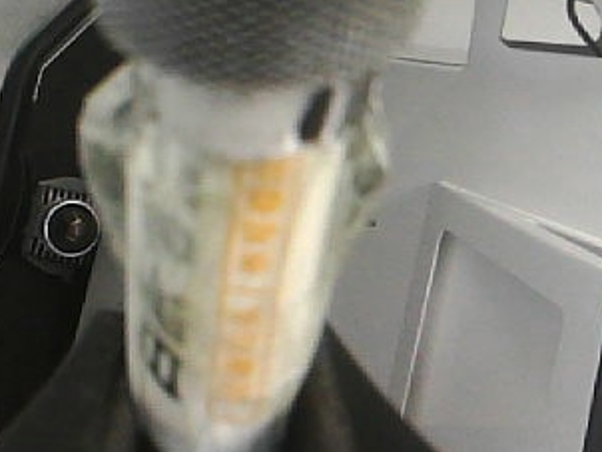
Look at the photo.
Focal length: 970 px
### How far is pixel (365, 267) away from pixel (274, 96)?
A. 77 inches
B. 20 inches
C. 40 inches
B

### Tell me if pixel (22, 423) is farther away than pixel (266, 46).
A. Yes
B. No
A

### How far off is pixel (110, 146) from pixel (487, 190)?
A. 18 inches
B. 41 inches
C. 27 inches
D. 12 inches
A

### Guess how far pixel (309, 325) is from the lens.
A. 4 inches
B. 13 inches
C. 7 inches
A

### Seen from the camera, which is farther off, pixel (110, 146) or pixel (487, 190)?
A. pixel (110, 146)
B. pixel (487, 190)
B

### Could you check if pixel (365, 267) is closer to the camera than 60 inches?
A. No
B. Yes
B

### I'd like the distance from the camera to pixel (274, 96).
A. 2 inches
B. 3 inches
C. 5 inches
B

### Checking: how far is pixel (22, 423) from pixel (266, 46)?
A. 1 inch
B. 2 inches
B

